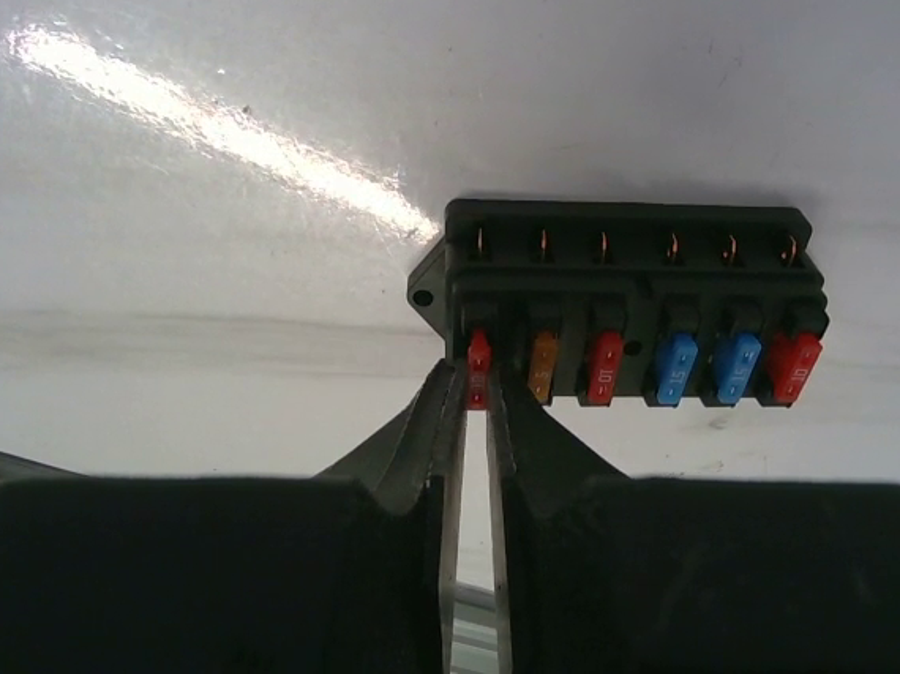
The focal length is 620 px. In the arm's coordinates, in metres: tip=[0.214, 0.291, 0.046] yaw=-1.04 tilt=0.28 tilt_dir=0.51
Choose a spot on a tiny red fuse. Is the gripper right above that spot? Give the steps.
Tiny red fuse: at (477, 357)
Spot straight below the gripper: (464, 355)
Offset right in the image ≈ 0.003 m
Offset up in the image ≈ 0.004 m
Image right, in the arm's axes = (cos(yaw), sin(yaw)) = (cos(-1.04), sin(-1.04)) = (0.506, -0.862)
Image up, in the arm's axes = (-sin(yaw), cos(yaw)) = (0.862, 0.506)
Move = offset right * image right + offset up * image up = 0.003 * (0.506, -0.862) + 0.004 * (0.862, 0.506) = (0.005, -0.001) m
Goal = tip + move = (0.214, 0.291) + (0.005, -0.001) = (0.219, 0.290) m
Distance to move = sqrt(0.005^2 + (-0.001)^2) = 0.005 m
Lined up (within 0.02 m)? 0.005 < 0.02, so yes
